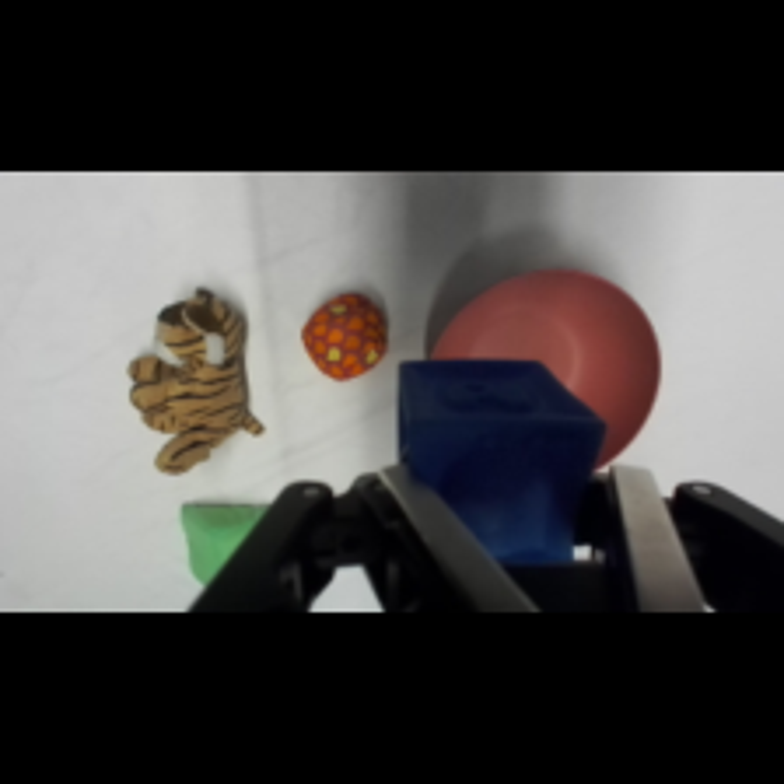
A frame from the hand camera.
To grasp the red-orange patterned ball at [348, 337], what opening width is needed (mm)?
Approximately 63 millimetres.
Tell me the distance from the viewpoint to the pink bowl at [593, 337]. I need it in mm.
I'd say 353 millimetres.
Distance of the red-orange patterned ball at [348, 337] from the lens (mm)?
317 millimetres, roughly.
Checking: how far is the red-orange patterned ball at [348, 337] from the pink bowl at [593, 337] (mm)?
About 203 millimetres, straight-line.
